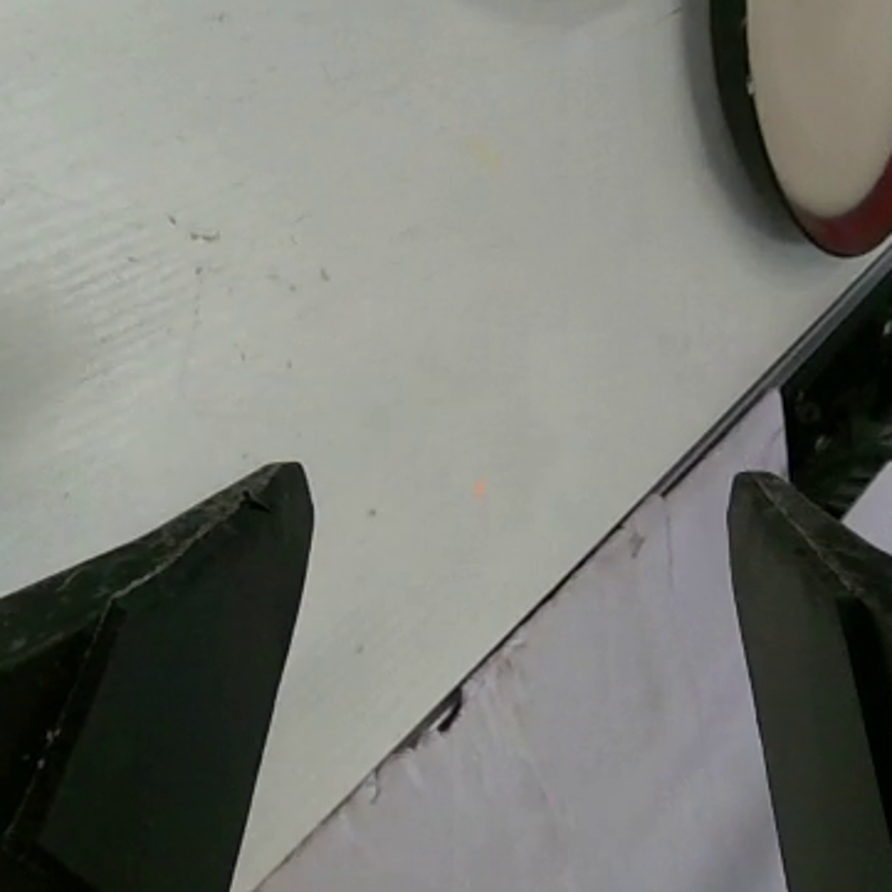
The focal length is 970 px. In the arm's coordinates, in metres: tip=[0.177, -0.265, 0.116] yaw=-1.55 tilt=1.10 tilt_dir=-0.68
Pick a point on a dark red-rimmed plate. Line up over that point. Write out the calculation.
Dark red-rimmed plate: at (856, 231)
Spot straight below the gripper: (171, 419)
Error right in the picture ≈ 0.312 m
Error up in the picture ≈ 0.045 m
Picture right, in the arm's axes = (cos(yaw), sin(yaw)) = (cos(-1.55), sin(-1.55)) = (0.021, -1.000)
Picture up, in the arm's axes = (-sin(yaw), cos(yaw)) = (1.000, 0.021)
Move = error right × picture right + error up × picture up = 0.312 × (0.021, -1.000) + 0.045 × (1.000, 0.021) = (0.052, -0.311) m
Target = tip + move = (0.177, -0.265) + (0.052, -0.311) = (0.229, -0.576) m
Length of the move = √(0.052² + (-0.311)²) = 0.315 m
Lined up to begin with (within 0.02 m)? 0.315 ≥ 0.02, so no
